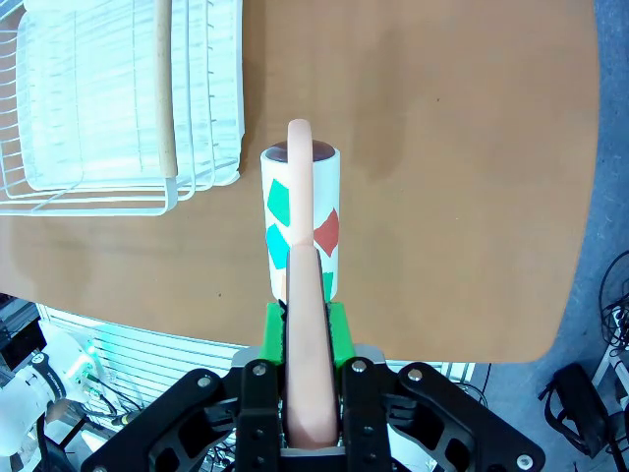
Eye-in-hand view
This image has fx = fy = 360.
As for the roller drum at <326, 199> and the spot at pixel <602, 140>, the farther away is the spot at pixel <602, 140>.
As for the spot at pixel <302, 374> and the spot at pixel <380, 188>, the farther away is the spot at pixel <380, 188>.
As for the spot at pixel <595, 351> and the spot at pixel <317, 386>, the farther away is the spot at pixel <595, 351>.
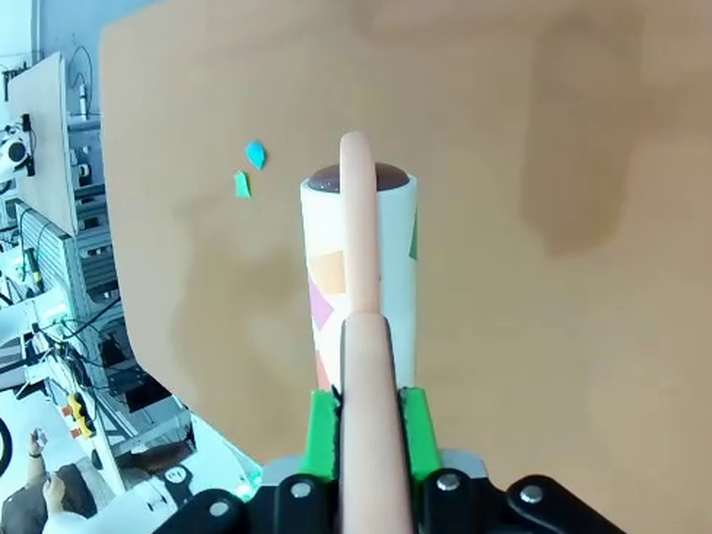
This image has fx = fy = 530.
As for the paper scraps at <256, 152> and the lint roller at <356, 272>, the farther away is the paper scraps.
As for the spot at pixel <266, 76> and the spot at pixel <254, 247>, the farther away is the spot at pixel <254, 247>.
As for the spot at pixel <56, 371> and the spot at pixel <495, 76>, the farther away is the spot at pixel <56, 371>.
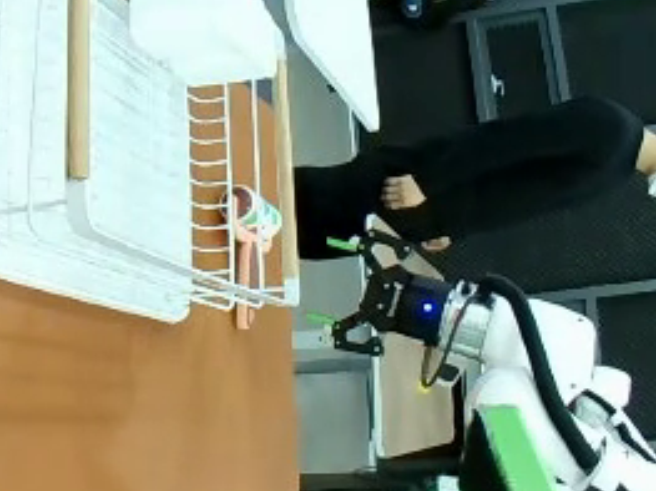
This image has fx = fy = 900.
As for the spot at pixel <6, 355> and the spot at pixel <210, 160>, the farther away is the spot at pixel <210, 160>.
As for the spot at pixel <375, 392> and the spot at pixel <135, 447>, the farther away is the spot at pixel <375, 392>.
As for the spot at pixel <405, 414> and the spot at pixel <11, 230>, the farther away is the spot at pixel <405, 414>.
